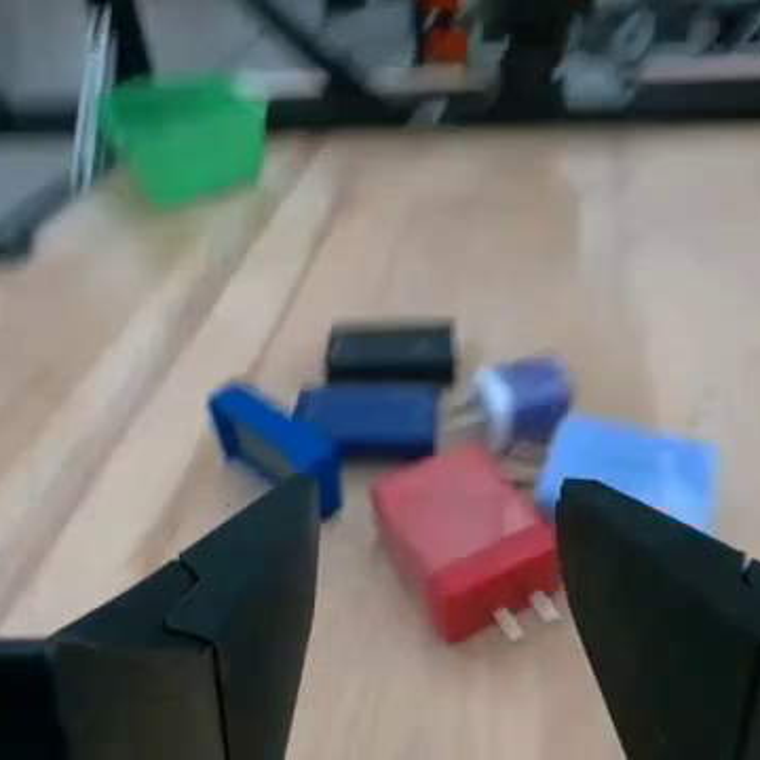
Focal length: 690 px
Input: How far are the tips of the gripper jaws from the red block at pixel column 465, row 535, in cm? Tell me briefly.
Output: 11.7 centimeters away.
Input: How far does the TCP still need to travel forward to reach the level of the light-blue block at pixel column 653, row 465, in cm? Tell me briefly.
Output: 11.4 centimeters in the pointing direction.
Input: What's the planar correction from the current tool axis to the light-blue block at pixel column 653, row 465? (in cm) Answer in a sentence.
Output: The gripper should go 8.7 centimeters to the right and 5.3 centimeters down.
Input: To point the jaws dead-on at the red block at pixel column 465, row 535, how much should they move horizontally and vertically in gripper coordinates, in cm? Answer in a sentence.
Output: In the end effector's frame, pointing the fingers straight at the red block at pixel column 465, row 535 calls for a shift of 2.0 centimeters to the right and 6.7 centimeters down.
